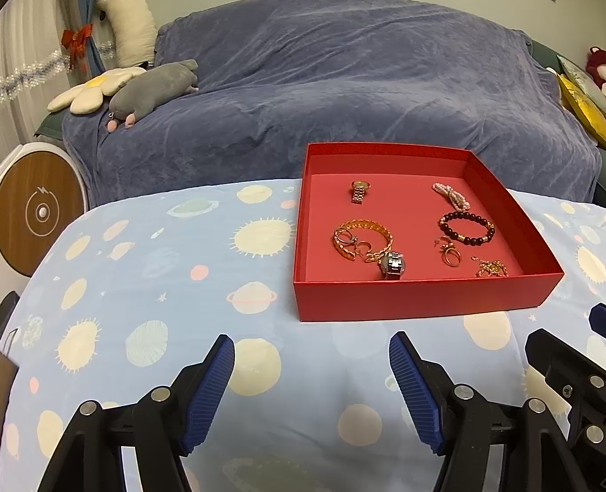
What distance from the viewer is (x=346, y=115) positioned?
71.8cm

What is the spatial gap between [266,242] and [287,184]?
0.121 metres

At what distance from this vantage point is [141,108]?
0.817 m

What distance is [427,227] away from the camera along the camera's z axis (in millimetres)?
284

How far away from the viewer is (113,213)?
14.83 inches

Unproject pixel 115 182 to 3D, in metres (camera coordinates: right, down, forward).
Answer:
(-0.714, -0.258, 0.848)

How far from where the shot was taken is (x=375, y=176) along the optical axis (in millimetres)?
366

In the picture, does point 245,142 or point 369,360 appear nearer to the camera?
point 369,360

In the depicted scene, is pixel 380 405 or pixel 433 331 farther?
pixel 433 331

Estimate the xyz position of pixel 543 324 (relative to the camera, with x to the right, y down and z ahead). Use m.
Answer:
(0.229, 0.069, 0.177)

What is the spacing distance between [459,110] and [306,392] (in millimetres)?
905

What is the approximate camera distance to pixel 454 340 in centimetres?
18.4

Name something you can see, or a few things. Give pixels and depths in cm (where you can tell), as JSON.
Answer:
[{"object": "pink bead strand", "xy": [451, 195]}, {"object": "gold chain bracelet", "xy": [362, 238]}, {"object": "tangled gold chain", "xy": [492, 268]}, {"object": "gold watch", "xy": [360, 191], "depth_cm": 32.0}, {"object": "blue cover", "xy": [334, 84], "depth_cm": 83.9}, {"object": "red box", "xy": [422, 300], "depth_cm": 18.5}]

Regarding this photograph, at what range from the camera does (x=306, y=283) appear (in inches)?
6.99

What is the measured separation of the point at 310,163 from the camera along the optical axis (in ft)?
1.206

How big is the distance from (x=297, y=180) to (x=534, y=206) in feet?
1.225

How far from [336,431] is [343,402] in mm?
21

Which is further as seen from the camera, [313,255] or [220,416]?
[313,255]
